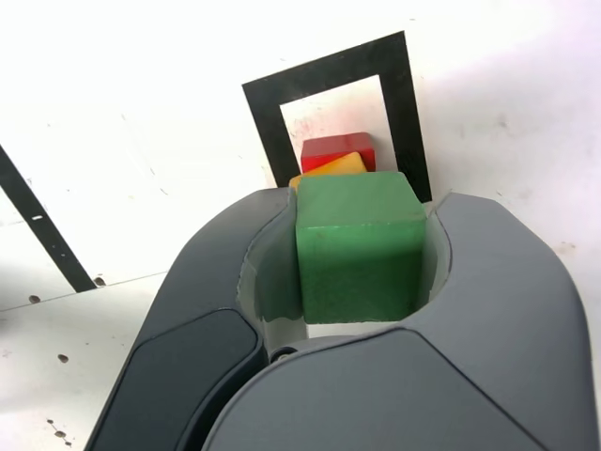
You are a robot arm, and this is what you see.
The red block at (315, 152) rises 0.04m from the table.
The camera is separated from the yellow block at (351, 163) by 0.19m.
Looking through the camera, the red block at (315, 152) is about 0.20m away.
